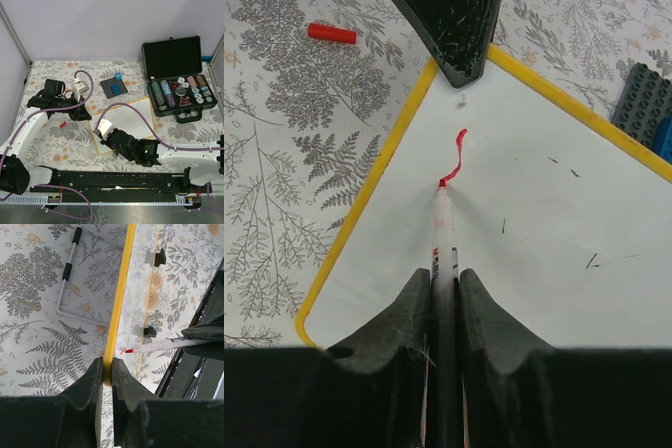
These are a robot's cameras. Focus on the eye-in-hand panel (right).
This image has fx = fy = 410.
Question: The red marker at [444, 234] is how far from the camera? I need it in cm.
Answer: 16.0 centimeters

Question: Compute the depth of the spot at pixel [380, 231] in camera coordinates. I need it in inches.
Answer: 8.1 inches

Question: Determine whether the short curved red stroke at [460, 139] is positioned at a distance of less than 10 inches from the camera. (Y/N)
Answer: Y

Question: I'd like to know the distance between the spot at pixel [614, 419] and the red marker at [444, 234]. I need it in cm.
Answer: 13.2 centimeters

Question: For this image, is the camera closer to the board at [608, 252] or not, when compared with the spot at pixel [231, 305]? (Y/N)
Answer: Y

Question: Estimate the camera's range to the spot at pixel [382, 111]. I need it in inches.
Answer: 14.1 inches

